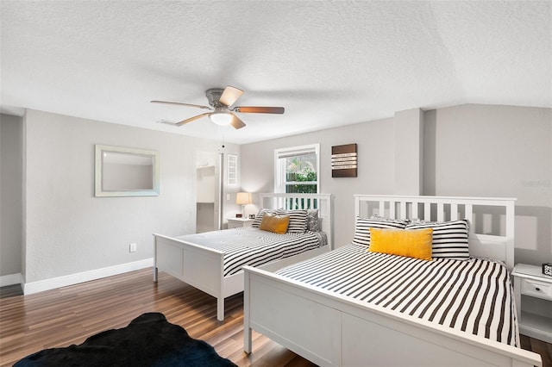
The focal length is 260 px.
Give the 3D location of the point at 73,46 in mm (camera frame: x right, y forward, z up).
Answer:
(-1388, 1785, 944)

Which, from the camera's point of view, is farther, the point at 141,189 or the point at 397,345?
the point at 141,189

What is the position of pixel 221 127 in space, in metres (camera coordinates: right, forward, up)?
(-0.90, 4.28, 0.91)

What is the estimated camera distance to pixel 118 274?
395cm

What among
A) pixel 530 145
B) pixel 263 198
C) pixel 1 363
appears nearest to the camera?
pixel 1 363

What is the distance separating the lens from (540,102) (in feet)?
8.14

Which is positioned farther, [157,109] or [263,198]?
[263,198]

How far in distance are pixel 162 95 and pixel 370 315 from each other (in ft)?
8.95

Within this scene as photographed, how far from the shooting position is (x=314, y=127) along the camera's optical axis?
4203 mm

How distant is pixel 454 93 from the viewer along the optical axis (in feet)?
8.83

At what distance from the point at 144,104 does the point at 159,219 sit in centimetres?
213

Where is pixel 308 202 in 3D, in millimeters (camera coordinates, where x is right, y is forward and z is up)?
(574, 4621, -345)

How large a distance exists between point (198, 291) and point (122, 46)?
9.14ft

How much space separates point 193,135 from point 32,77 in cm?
262

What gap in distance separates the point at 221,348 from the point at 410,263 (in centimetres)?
179

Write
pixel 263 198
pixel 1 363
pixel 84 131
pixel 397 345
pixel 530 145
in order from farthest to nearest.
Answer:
1. pixel 263 198
2. pixel 84 131
3. pixel 530 145
4. pixel 1 363
5. pixel 397 345

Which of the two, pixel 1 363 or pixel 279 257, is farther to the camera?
pixel 279 257

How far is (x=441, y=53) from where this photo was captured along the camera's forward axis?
1846mm

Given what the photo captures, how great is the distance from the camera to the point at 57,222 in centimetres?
347

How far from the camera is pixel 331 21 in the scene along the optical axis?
1517 millimetres

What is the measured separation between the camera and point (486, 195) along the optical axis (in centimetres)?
292

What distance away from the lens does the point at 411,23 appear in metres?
1.52

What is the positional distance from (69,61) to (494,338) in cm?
320
